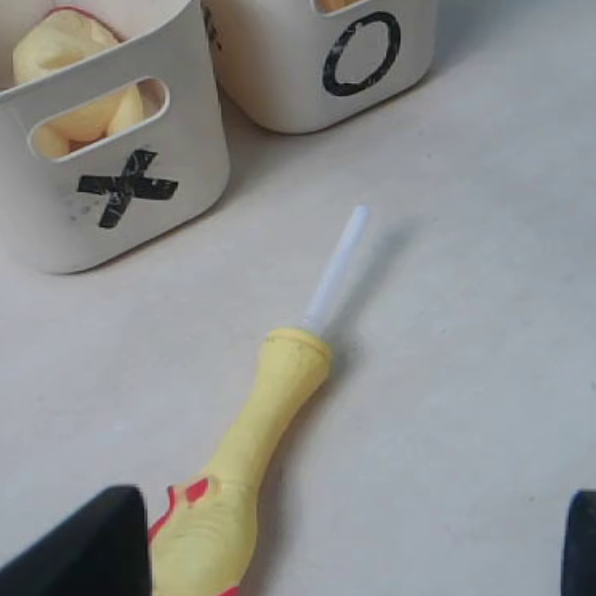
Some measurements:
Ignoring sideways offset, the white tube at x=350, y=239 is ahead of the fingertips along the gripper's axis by 389 millimeters.
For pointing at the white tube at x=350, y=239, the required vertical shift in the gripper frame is down.
